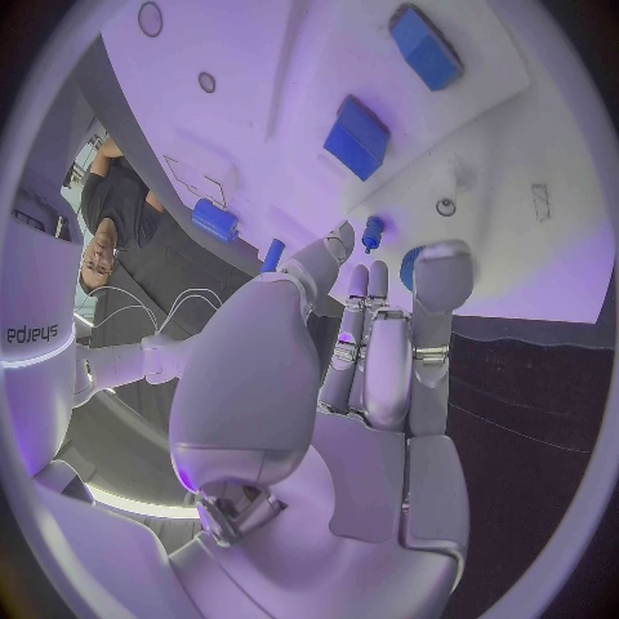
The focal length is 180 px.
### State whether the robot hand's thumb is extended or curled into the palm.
Extended

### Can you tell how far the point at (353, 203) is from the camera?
104 mm

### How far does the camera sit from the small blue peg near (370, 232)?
110 mm

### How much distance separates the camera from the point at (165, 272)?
1034 mm

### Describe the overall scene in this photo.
A grey robotic hand reaches toward a white tabletop with several blue objects on it, including blocks and rounded pieces. Part of a white robot body with lettering on it is visible at the left, and a person in a dark shirt is in the background. The view is through a round, fisheye-like frame with a purple tint.

